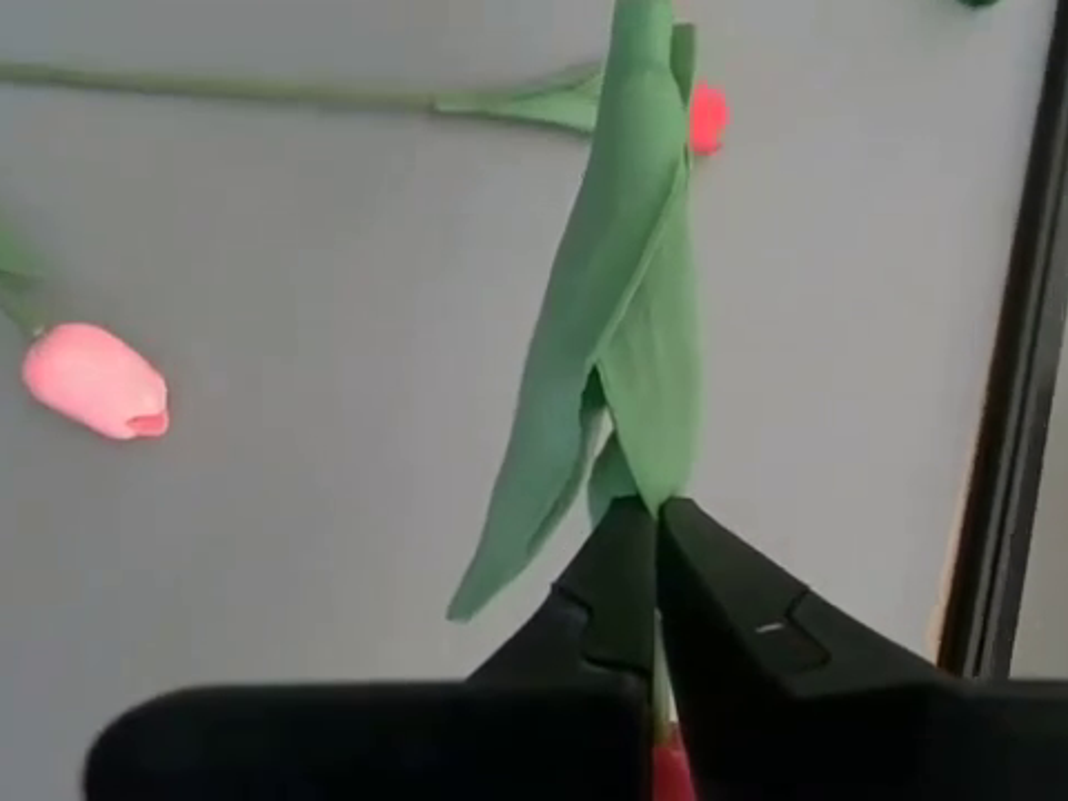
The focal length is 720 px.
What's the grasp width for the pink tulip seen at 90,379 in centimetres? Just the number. 3.1
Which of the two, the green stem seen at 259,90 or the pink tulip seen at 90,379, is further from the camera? green stem
